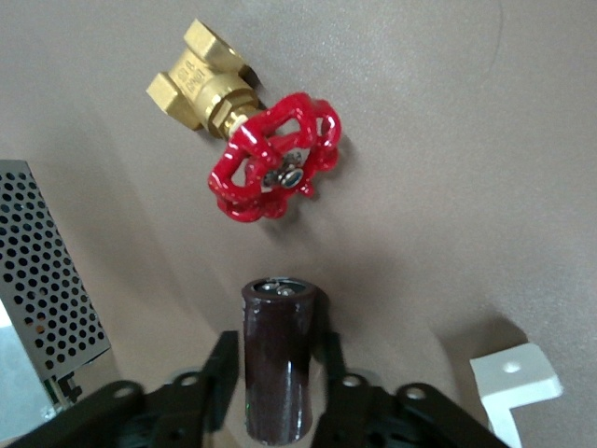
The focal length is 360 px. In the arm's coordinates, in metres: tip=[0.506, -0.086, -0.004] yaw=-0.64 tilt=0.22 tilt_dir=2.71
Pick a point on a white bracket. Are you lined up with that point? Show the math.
White bracket: at (513, 378)
Spot straight below the gripper: (278, 364)
Error right in the image ≈ 0.091 m
Error up in the image ≈ 0.013 m (measured in the arm's xy plane; from this camera angle, the point appears below the landing spot)
Image right, in the arm's axes = (cos(yaw), sin(yaw)) = (cos(-0.64), sin(-0.64)) = (0.802, -0.597)
Image up, in the arm's axes = (-sin(yaw), cos(yaw)) = (0.597, 0.802)
Move = error right × image right + error up × image up = 0.091 × (0.802, -0.597) + 0.013 × (0.597, 0.802) = (0.081, -0.044) m
Goal = tip + move = (0.506, -0.086) + (0.081, -0.044) = (0.587, -0.130) m
Distance to move = √(0.081² + (-0.044)²) = 0.092 m
Lined up (within 0.02 m)? 0.092 ≥ 0.02, so no
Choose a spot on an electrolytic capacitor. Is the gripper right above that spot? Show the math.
Electrolytic capacitor: at (279, 364)
Spot straight below the gripper: (278, 364)
Error right in the image ≈ 0.009 m
Error up in the image ≈ 0.015 m
Image right, in the arm's axes = (cos(yaw), sin(yaw)) = (cos(-0.64), sin(-0.64)) = (0.802, -0.597)
Image up, in the arm's axes = (-sin(yaw), cos(yaw)) = (0.597, 0.802)
Move = error right × image right + error up × image up = 0.009 × (0.802, -0.597) + 0.015 × (0.597, 0.802) = (0.016, 0.007) m
Goal = tip + move = (0.506, -0.086) + (0.016, 0.007) = (0.522, -0.079) m
Distance to move = √(0.016² + 0.007²) = 0.017 m
Lined up (within 0.02 m)? 0.017 < 0.02, so yes
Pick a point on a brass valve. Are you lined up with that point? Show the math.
Brass valve: at (270, 168)
Spot straight below the gripper: (278, 364)
Error right in the image ≈ 0.013 m (measured in the arm's xy plane; from this camera angle, the point appears left of the landing spot)
Error up in the image ≈ 0.087 m
Image right, in the arm's axes = (cos(yaw), sin(yaw)) = (cos(-0.64), sin(-0.64)) = (0.802, -0.597)
Image up, in the arm's axes = (-sin(yaw), cos(yaw)) = (0.597, 0.802)
Move = error right × image right + error up × image up = 0.013 × (0.802, -0.597) + 0.087 × (0.597, 0.802) = (0.062, 0.062) m
Goal = tip + move = (0.506, -0.086) + (0.062, 0.062) = (0.568, -0.024) m
Distance to move = √(0.062² + 0.062²) = 0.088 m
Lined up (within 0.02 m)? 0.088 ≥ 0.02, so no
